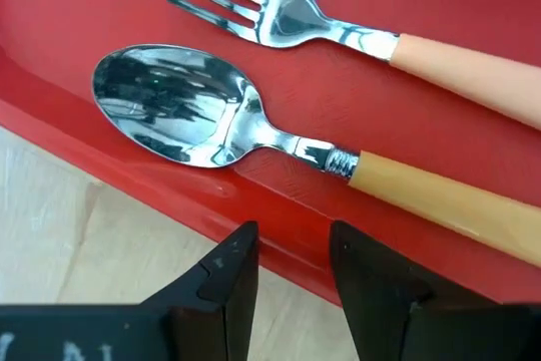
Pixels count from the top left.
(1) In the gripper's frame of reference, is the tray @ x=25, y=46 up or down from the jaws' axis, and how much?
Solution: Estimate: 6.4 cm up.
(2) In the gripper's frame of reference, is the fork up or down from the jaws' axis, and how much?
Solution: Estimate: 4.7 cm up.
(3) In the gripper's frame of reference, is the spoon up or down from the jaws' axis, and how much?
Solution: Estimate: 4.4 cm up.
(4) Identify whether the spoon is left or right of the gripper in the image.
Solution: For the spoon, it's left.
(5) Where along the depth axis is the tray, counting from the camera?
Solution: I'd say 14.8 cm.
